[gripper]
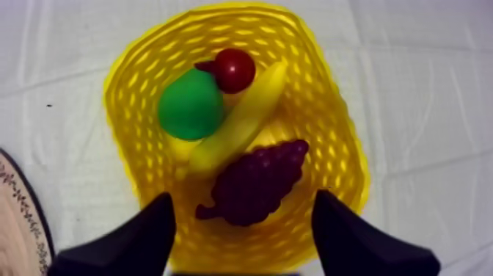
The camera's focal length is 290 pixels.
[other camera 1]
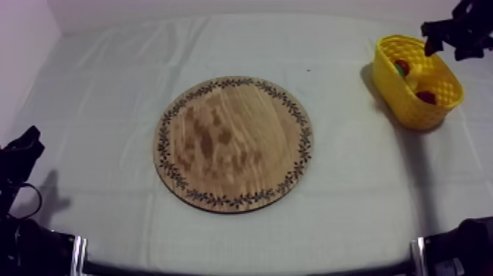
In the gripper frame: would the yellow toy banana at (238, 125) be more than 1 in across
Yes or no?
Yes.
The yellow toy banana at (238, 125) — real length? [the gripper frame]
5.3 in.
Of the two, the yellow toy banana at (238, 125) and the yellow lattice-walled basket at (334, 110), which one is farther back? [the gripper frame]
The yellow toy banana.
